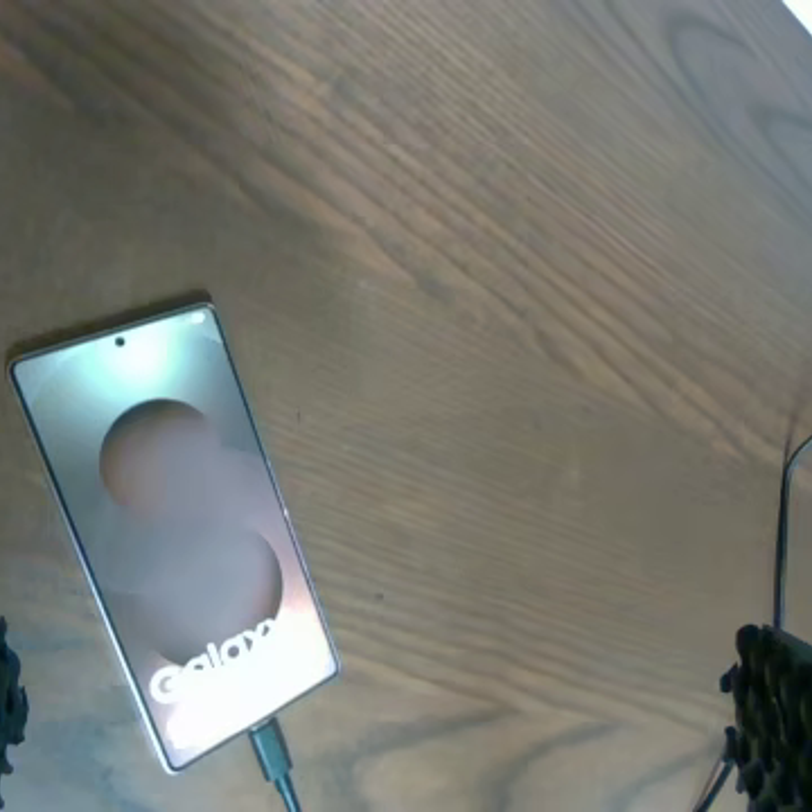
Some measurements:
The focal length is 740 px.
<question>left or right for the phone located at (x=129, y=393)
Answer in a sentence.</question>
<answer>From the hand's current position, the phone is to the left.</answer>
